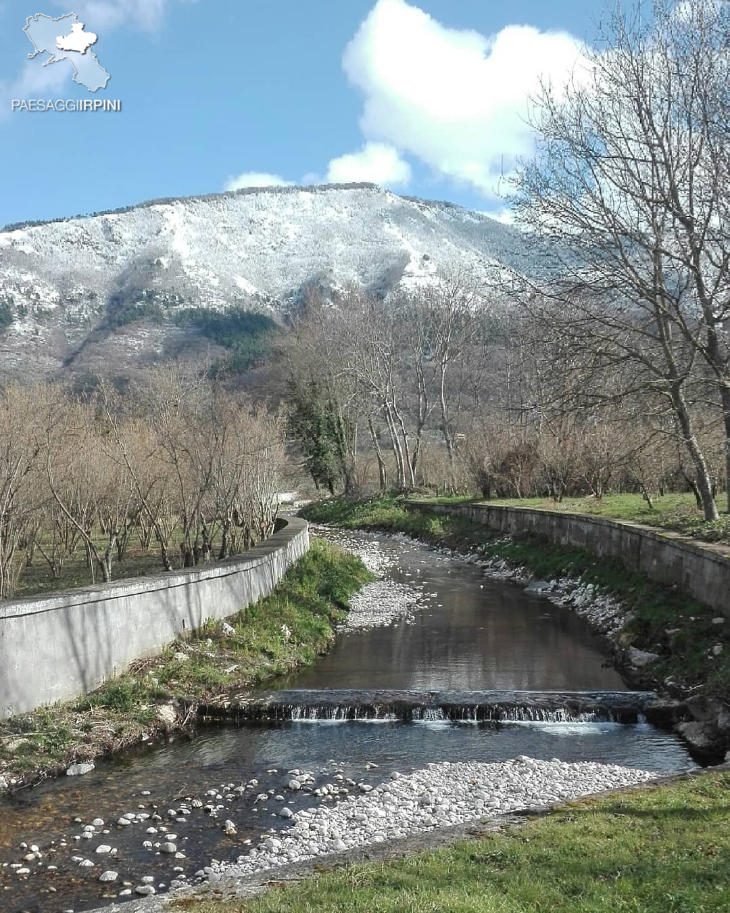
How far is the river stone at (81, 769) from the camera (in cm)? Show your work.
Edge pixels: (65, 771), (94, 767)
Real size ≈ 32.1 cm
Size in the image = sqrt((94 - 65)^2 + (771 - 767)^2) = 29 px
Focal length ≈ 800 px
Distance from the camera = focal length * real size / size in the image = 800 * 32.1 / 29 = 885.5 cm
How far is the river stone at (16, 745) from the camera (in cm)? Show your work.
Edge pixels: (1, 747), (27, 741)
Real size ≈ 29.1 cm
Size in the image = sqrt((27 - 1)^2 + (747 - 741)^2) = 27 px
Distance from the camera = focal length * real size / size in the image = 800 * 29.1 / 27 = 862.2 cm
